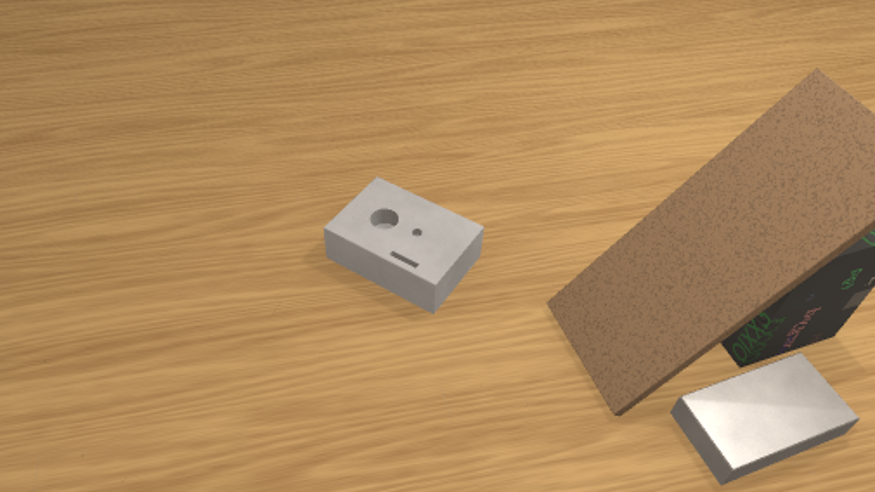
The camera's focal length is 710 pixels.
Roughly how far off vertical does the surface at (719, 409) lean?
90 deg
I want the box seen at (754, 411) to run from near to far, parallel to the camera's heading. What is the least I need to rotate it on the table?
65 deg
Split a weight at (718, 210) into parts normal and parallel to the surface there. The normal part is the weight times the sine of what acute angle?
42 deg
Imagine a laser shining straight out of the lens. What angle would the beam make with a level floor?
47 deg
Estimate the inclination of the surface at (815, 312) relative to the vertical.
0 deg
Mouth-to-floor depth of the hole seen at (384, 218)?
1.6 cm
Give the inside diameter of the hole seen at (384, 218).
2.2 cm
